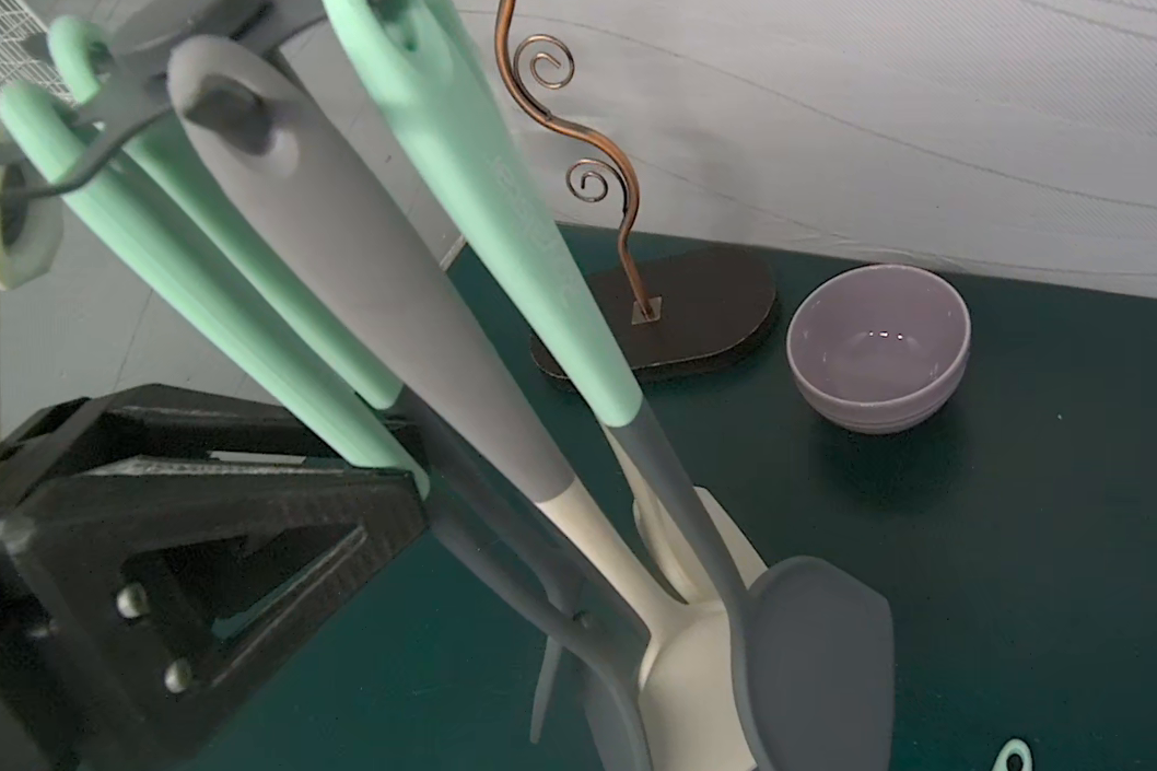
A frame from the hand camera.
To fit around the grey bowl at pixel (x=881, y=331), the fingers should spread 0.119 metres.
